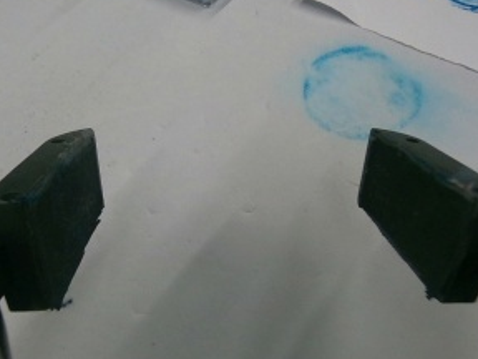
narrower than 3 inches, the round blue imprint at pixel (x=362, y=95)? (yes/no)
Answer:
yes
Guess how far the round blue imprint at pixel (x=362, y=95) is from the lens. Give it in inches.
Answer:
approx. 5.7 inches
